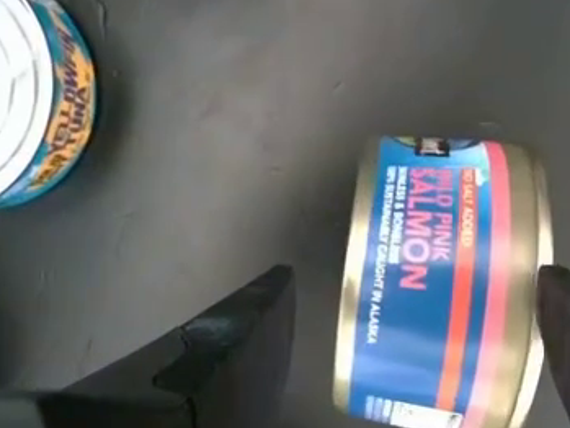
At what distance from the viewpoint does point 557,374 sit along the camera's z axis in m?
0.08

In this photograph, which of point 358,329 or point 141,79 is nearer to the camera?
point 358,329

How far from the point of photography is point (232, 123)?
195 mm

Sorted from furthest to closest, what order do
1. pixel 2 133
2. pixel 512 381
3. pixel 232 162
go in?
pixel 232 162
pixel 2 133
pixel 512 381

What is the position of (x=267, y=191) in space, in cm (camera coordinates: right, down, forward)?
(-0.6, -0.8, 19.7)

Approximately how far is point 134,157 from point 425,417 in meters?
0.14

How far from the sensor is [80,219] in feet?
0.67

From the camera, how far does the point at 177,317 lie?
206 mm

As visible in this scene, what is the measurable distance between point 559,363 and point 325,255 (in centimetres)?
12.1

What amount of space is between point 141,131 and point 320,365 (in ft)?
0.36

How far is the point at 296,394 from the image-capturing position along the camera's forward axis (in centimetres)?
20.6

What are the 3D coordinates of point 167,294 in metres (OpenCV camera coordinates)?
(-0.043, 0.030, 0.205)

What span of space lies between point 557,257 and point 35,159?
18.1 centimetres

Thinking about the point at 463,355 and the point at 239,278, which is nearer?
the point at 463,355

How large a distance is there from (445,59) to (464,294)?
0.343ft

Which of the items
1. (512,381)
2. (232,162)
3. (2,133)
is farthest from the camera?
(232,162)

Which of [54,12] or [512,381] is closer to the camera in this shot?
[512,381]

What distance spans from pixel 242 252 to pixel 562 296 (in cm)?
13.3

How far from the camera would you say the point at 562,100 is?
180 millimetres

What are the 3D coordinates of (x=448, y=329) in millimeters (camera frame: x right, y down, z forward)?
(36, 25, 112)

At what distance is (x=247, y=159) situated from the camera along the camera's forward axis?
7.71 inches

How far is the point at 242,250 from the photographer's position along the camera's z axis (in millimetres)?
200

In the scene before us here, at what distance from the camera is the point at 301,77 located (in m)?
0.19
